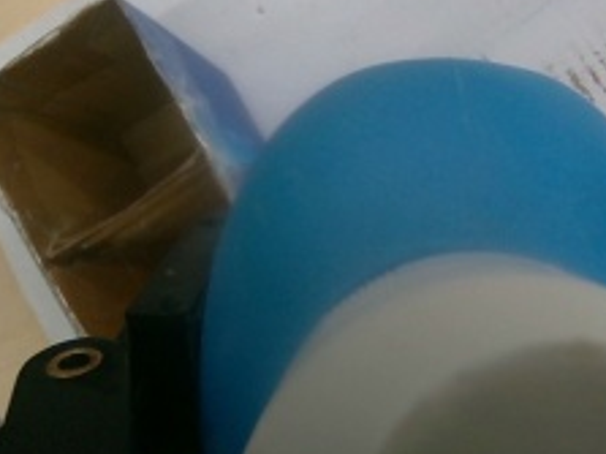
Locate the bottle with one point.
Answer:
(441, 188)

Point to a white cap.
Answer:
(512,417)

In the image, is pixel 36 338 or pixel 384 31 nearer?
pixel 384 31

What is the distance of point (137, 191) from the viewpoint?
0.443 meters

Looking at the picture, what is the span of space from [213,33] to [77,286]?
0.232m

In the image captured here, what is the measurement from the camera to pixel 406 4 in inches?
16.85

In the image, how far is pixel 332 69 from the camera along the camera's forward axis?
44.0cm

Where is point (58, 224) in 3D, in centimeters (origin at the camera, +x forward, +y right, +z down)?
(32.9, -13.0, -0.2)

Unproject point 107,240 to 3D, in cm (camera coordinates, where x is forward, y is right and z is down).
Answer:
(35.0, -11.1, 0.8)

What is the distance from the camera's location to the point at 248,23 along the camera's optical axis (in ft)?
1.478

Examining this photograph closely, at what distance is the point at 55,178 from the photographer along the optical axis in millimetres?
355

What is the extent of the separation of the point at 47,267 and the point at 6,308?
0.246m

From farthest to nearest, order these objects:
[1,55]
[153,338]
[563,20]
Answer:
[1,55] → [563,20] → [153,338]

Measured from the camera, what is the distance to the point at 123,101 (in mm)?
416

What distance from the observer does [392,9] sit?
43.0cm

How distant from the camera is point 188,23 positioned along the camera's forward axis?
459mm

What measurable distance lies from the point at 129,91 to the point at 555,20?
30.5 cm

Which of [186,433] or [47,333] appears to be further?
[47,333]

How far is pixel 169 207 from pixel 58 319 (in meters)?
0.197
